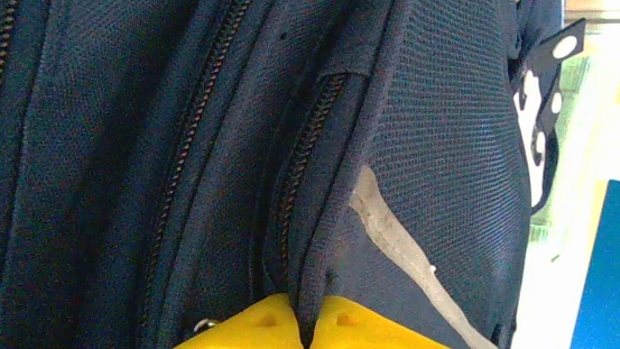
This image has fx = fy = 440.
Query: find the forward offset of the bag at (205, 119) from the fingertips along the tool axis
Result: 0.021 m
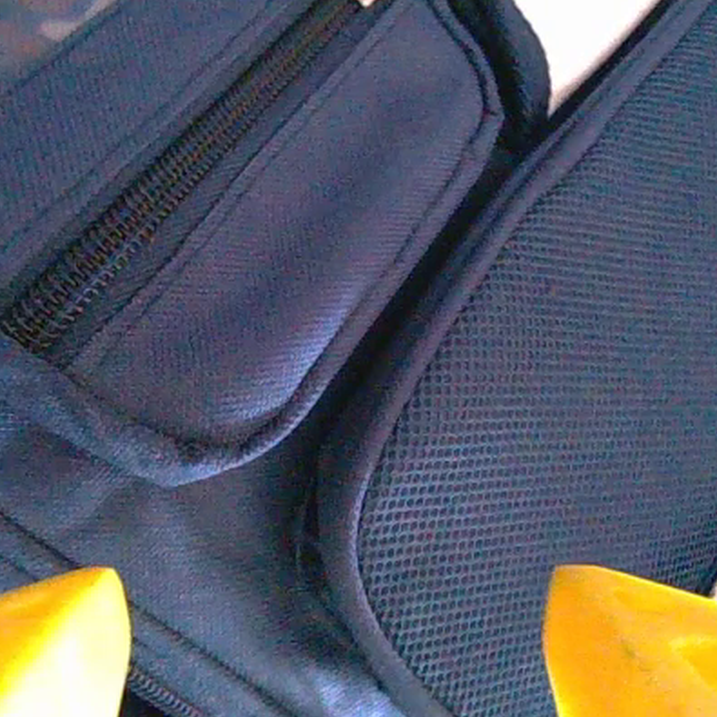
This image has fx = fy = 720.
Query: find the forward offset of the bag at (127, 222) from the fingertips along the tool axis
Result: 0.046 m
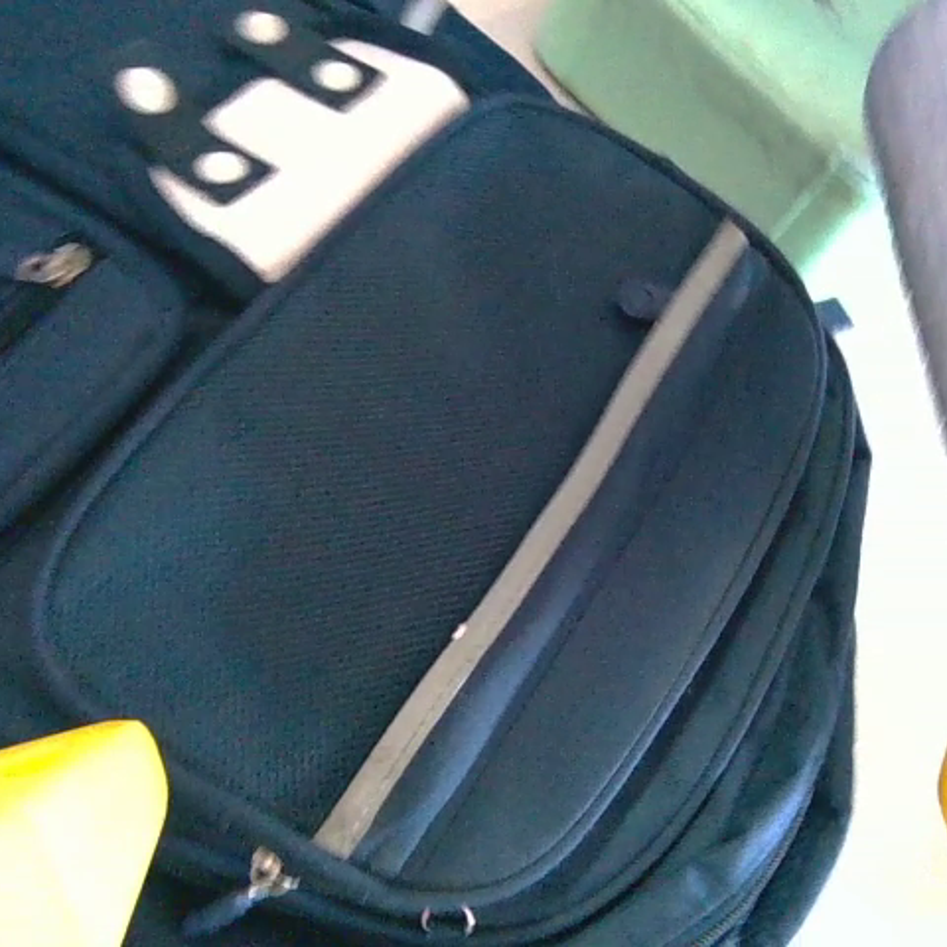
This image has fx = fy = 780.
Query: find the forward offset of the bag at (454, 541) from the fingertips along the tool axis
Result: 0.112 m
